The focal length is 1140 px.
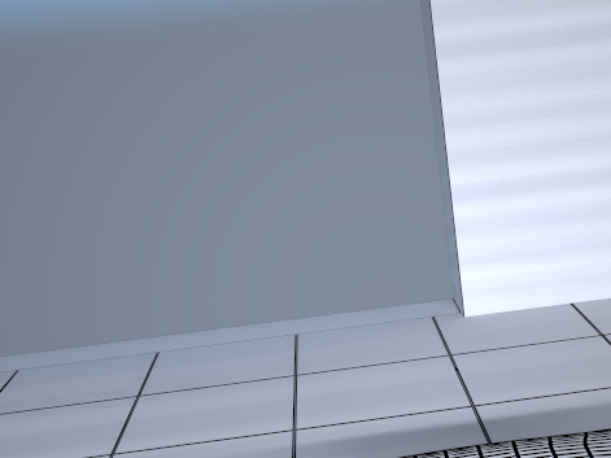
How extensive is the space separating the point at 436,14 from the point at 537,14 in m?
0.44

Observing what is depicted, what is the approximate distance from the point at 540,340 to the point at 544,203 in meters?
0.69

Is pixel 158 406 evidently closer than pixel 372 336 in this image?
Yes

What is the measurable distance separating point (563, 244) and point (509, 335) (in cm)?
56

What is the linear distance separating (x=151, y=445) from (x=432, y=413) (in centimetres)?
94

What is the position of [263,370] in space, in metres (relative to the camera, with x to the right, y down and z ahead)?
(-0.16, 0.55, 4.62)

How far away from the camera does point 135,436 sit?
13.3ft

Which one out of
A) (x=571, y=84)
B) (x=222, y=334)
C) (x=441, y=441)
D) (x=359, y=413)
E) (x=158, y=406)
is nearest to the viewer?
(x=441, y=441)

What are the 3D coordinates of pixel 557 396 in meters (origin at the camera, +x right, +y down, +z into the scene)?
(0.85, 0.56, 3.87)

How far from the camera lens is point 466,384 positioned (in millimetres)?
4119

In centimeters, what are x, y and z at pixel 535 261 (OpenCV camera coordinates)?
(100, 14, 496)

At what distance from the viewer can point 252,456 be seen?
3726mm

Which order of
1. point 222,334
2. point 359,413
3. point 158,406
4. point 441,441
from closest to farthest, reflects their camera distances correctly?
1. point 441,441
2. point 359,413
3. point 158,406
4. point 222,334

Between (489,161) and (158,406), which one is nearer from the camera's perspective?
(158,406)

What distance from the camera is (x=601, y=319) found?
15.4 ft

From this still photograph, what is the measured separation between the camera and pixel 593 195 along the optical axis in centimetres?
491

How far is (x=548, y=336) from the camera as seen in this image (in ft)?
14.9

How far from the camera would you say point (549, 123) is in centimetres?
486

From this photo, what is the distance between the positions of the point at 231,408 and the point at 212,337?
1.04 metres

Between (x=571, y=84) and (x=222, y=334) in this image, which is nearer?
(x=571, y=84)

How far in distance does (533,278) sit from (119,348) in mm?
1868

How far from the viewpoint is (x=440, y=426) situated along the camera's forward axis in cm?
375

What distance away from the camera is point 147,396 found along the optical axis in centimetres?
449
